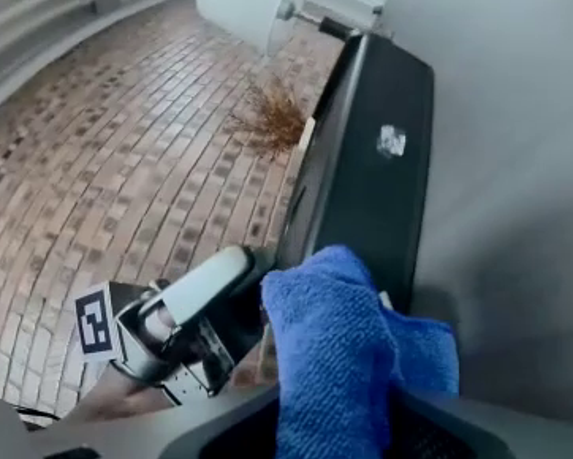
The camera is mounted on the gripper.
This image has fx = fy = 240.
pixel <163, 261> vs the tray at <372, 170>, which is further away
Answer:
pixel <163, 261>
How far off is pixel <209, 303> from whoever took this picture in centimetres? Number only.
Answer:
17.7
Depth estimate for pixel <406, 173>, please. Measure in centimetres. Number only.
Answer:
14.4
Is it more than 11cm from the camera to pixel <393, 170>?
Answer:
yes
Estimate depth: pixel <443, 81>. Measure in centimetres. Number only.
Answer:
16.2
